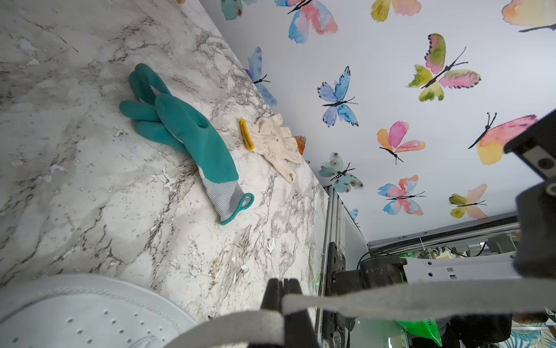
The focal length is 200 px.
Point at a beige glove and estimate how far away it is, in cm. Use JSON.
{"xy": [269, 140], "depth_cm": 42.4}
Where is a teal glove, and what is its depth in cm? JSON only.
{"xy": [170, 123], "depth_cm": 22.1}
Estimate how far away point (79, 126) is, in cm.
18.3
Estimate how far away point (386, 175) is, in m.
0.591
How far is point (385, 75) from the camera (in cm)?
46.0
